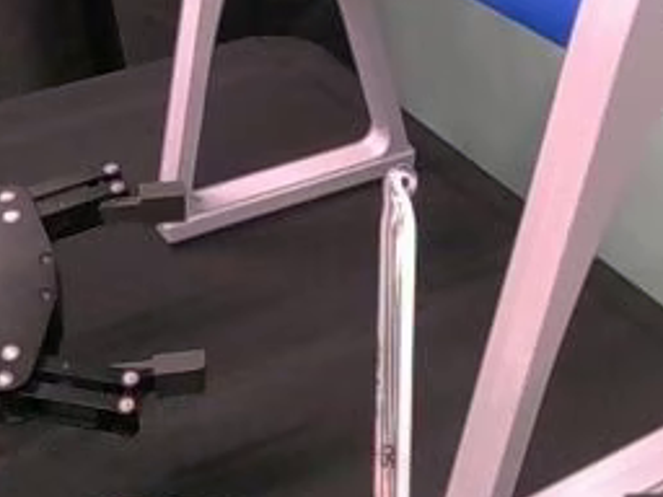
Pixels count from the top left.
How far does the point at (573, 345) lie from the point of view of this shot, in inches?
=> Approximately 19.8in.
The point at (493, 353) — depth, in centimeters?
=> Close to 34.4cm.
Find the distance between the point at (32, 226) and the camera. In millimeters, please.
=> It's roughly 389mm from the lens.
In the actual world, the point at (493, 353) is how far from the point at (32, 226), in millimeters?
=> About 179mm.
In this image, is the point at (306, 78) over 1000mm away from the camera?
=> no
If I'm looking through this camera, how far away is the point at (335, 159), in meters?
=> Close to 0.626m.
